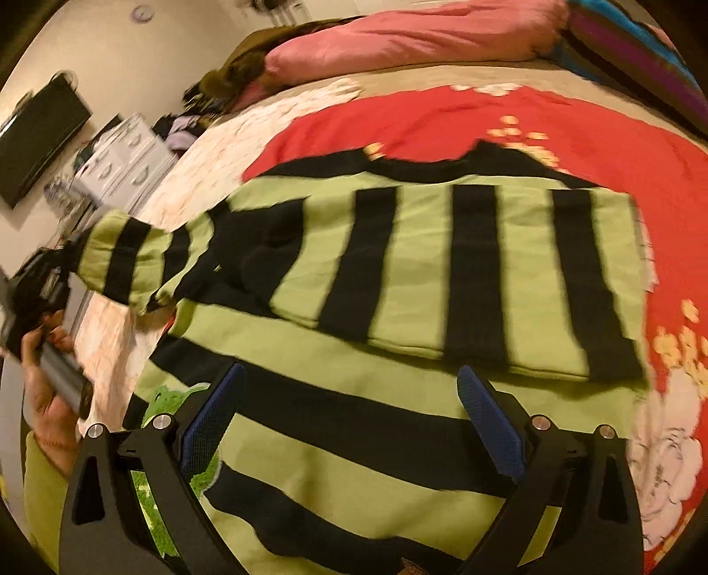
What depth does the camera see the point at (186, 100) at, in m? 1.485
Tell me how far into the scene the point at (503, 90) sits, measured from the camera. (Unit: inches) 10.9
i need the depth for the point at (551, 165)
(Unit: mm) 197
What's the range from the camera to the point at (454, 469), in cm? 11.6
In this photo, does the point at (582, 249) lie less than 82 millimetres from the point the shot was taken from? no
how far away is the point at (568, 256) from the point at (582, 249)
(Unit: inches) 0.6
